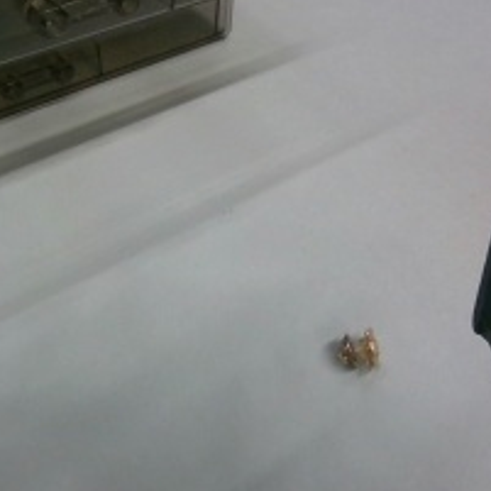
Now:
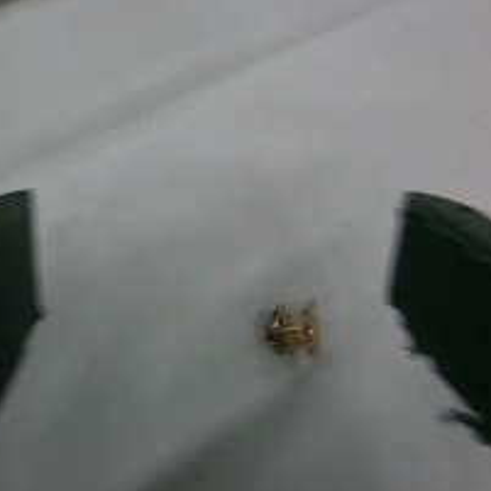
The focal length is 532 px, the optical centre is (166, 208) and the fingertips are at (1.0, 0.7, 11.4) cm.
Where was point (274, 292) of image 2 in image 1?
[339, 327]
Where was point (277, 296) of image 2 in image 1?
[342, 330]
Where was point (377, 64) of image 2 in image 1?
[386, 172]
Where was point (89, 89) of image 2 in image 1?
[183, 192]
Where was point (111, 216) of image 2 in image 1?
[214, 279]
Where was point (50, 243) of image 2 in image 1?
[170, 300]
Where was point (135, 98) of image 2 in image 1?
[218, 198]
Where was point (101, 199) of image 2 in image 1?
[205, 267]
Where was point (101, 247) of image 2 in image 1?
[210, 301]
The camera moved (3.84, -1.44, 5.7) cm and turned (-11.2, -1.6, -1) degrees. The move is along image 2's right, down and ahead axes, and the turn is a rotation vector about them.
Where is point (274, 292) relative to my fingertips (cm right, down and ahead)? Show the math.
Match in image 1: (339, 327)
Lens distortion: small
With the camera's turn undone = (339, 327) rotated by (11.2, 1.6, 1) degrees = (350, 225)
Parallax in x = 350 − 274 = 76 px
Pixels from centre = 350 − 166 = 184 px
Depth = (focal length × move right − pixels from centre × move ahead) / parallax = (532 × 3.84 − 184 × 5.7) / 76 = (2042.88 − 1048.8) / 76 = 994.08 / 76 = 13.1 cm
Right of the camera = (x − centre x) × depth / focal length = (274 − 166) × 13.1 / 532 = 2.7 cm
Down from the camera = (y − centre y) × depth / focal length = (292 − 208) × 13.1 / 532 = 2.1 cm
From the fingertips = (right, down, depth) − fingertips = (2.7, 2.1, 13.1) − (1.0, 0.7, 11.4) = (1.7, 1.4, 1.7) cm
Between the fingers? maybe
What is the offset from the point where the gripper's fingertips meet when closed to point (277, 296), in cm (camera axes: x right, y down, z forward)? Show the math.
Match in image 1: (342, 330)
Lens distortion: small
With the camera's turn undone = (342, 330) rotated by (11.2, 1.6, 1) degrees = (353, 228)
Parallax in x = 353 − 277 = 76 px
Pixels from centre = 353 − 166 = 187 px
Depth = (focal length × move right − pixels from centre × move ahead) / parallax = (532 × 3.84 − 187 × 5.7) / 76 = (2042.88 − 1065.9) / 76 = 976.98 / 76 = 12.9 cm
Right of the camera = (x − centre x) × depth / focal length = (277 − 166) × 12.9 / 532 = 2.7 cm
Down from the camera = (y − centre y) × depth / focal length = (296 − 208) × 12.9 / 532 = 2.1 cm
From the fingertips = (right, down, depth) − fingertips = (2.7, 2.1, 12.9) − (1.0, 0.7, 11.4) = (1.7, 1.4, 1.5) cm
Between the fingers? maybe
